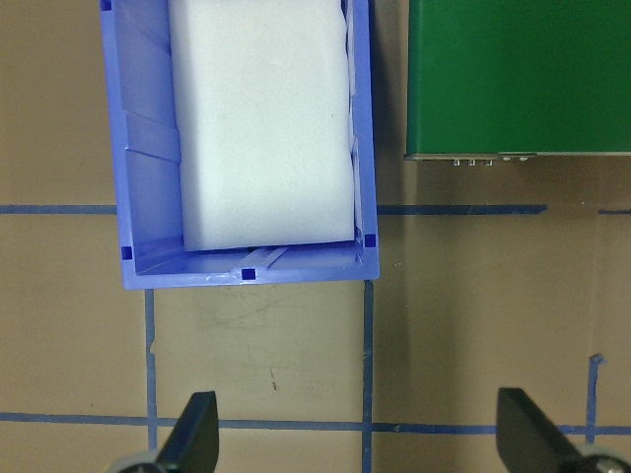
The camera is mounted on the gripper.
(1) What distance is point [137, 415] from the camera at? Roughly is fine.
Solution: 52 cm from the camera.
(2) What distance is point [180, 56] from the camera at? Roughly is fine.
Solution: 44 cm from the camera.
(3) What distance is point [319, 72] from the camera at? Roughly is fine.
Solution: 44 cm from the camera.
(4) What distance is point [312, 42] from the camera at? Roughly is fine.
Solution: 44 cm from the camera.
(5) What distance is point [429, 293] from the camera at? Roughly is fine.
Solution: 49 cm from the camera.
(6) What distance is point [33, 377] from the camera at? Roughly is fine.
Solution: 52 cm from the camera.
